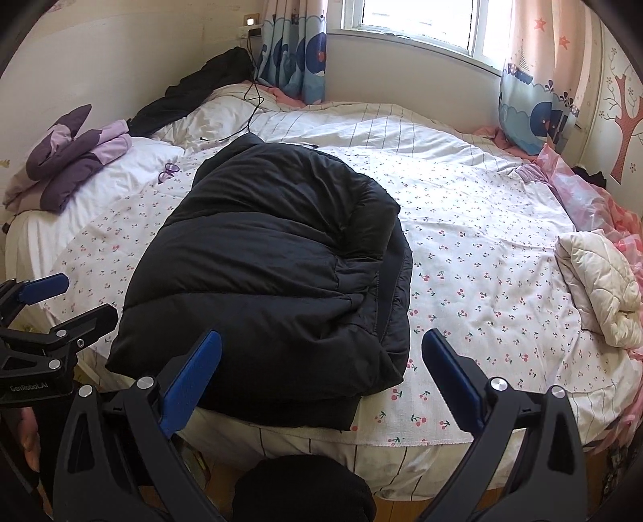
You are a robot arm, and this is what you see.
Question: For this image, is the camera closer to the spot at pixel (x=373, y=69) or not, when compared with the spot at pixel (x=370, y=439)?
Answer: No

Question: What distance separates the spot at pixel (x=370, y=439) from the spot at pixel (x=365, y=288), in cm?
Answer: Approx. 17.6 cm

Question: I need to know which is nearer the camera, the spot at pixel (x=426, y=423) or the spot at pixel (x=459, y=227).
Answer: The spot at pixel (x=426, y=423)

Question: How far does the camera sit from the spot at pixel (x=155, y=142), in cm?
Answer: Approx. 72.0 cm

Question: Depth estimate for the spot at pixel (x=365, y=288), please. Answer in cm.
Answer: Approx. 24.1 cm

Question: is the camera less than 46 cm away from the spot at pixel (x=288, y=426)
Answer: Yes

